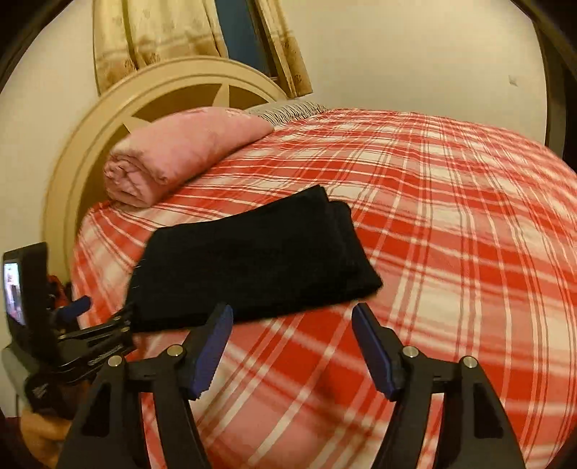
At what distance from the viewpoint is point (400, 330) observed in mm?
163

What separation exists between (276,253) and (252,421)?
0.167 metres

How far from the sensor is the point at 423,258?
0.707 ft

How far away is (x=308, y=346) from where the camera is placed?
0.172 meters

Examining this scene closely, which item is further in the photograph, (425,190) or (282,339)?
(425,190)

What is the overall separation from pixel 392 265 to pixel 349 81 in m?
1.739

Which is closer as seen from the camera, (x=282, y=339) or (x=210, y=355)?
(x=210, y=355)

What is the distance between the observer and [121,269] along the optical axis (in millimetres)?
322

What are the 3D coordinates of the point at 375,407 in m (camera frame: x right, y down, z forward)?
(0.062, 0.117, 0.122)

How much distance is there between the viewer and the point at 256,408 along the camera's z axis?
137 mm

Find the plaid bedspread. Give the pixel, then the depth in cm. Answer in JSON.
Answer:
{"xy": [450, 235], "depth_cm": 23.1}

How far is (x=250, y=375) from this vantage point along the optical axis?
0.523 feet

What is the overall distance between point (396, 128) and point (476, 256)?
0.641 m

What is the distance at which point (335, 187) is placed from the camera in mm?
364

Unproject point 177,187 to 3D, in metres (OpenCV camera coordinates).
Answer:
(-0.323, -0.172, 0.554)

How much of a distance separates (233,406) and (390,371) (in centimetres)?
13.6

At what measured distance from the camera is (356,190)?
1.137 feet

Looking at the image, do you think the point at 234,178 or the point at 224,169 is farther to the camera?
the point at 224,169
